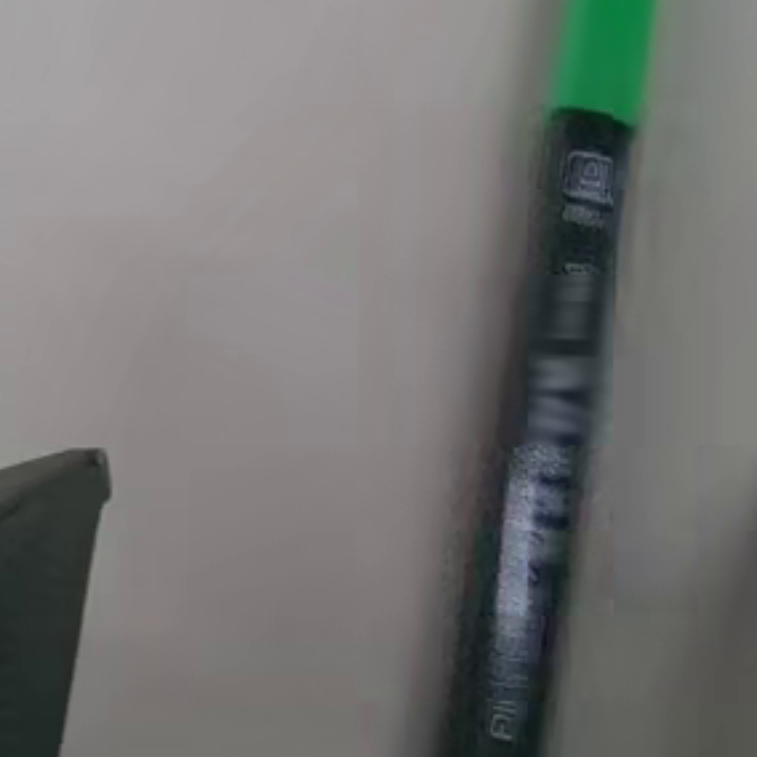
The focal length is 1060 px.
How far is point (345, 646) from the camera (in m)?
0.120
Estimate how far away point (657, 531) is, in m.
0.118
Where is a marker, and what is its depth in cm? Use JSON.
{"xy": [547, 462], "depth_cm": 11.0}
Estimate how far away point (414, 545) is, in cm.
12.2
